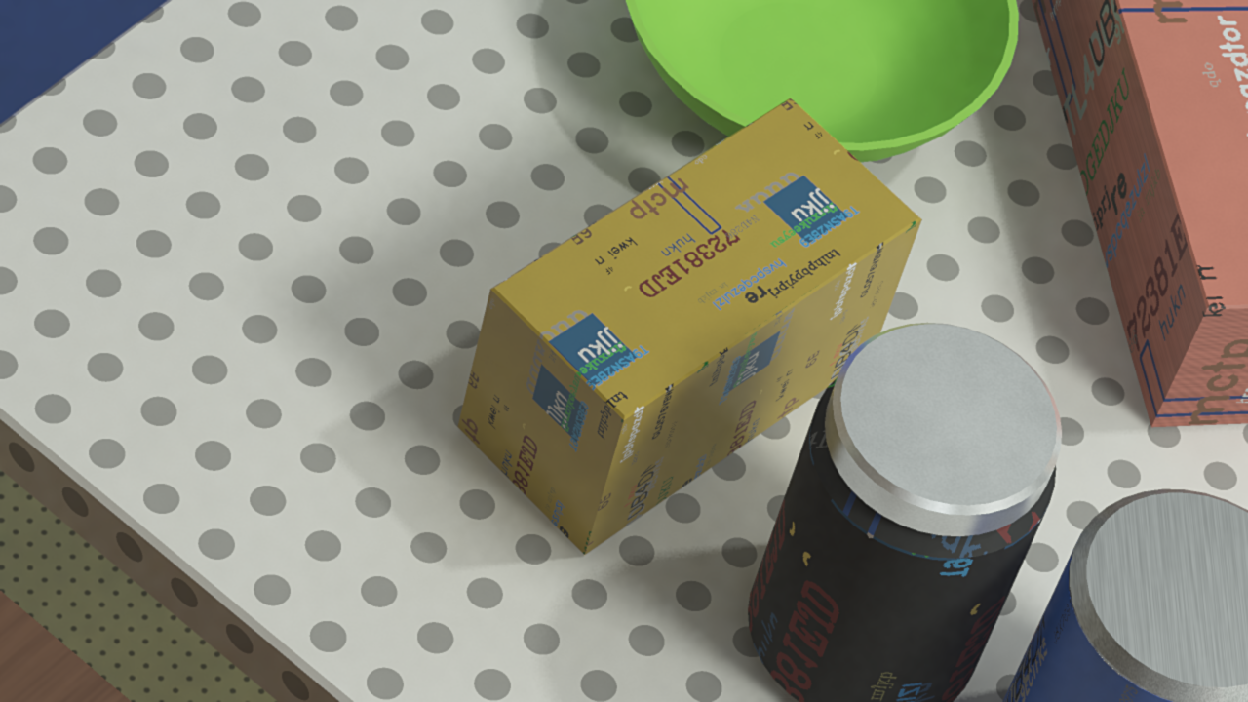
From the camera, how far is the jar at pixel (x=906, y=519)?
1.18 meters
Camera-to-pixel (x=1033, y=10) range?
1.46 meters
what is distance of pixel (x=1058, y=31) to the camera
1.43 meters
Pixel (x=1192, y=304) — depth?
1.31 meters
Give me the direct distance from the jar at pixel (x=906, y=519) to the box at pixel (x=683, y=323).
0.11 meters
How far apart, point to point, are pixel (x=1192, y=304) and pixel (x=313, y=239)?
0.28 meters
